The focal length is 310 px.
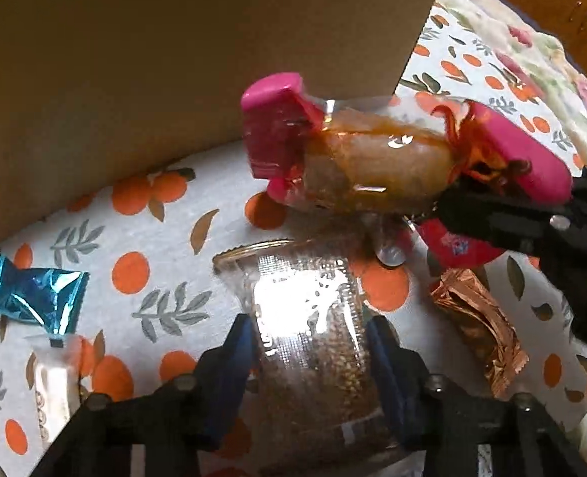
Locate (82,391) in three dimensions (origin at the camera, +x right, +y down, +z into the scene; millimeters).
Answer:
(-102, 71, 109)

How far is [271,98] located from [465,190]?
0.239ft

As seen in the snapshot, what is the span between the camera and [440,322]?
0.136 m

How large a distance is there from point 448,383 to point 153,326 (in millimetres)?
119

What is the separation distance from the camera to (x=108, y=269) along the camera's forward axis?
0.133 meters

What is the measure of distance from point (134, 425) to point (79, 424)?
0.052ft

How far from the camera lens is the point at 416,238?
0.152 metres

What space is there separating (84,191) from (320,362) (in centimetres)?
14.8

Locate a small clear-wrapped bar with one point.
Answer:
(52, 389)

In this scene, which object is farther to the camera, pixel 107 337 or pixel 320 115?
pixel 107 337

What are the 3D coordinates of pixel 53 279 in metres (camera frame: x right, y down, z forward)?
(-0.123, 0.020, 0.122)

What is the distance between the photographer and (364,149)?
9.6cm

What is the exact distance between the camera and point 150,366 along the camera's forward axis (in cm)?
11.9

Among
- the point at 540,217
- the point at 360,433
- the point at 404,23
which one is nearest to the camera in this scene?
the point at 540,217

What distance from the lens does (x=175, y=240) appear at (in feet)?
0.466

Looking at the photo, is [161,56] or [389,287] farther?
[389,287]

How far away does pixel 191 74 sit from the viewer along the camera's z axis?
0.110 meters

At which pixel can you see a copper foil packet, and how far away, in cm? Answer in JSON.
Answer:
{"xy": [482, 323], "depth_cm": 12.3}

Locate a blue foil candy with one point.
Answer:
[31, 298]

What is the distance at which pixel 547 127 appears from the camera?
0.681 feet
